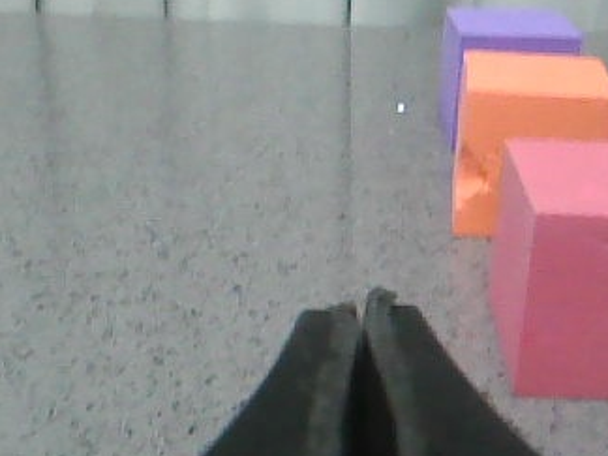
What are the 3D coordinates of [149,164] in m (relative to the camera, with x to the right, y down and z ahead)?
(-0.072, -0.030, 0.436)

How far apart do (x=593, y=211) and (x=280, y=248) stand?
143 mm

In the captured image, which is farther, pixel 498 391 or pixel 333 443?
pixel 498 391

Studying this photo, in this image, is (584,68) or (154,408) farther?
(584,68)

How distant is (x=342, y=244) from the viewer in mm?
362

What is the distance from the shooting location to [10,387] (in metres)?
0.282

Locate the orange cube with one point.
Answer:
[532,137]

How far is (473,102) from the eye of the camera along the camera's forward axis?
34.4 cm

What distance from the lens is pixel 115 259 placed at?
1.151 feet

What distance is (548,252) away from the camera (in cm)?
25.4

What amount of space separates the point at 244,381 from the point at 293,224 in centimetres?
10.9

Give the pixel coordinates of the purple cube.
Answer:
[507,42]

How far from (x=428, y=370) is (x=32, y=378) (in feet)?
0.692

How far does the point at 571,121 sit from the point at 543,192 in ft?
0.296

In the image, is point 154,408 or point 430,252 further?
point 430,252

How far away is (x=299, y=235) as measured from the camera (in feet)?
1.216

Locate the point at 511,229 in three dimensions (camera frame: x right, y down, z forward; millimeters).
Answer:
(65, 1, 285)

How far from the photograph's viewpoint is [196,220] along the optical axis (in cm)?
38.2

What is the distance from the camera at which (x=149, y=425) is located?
26.6 cm
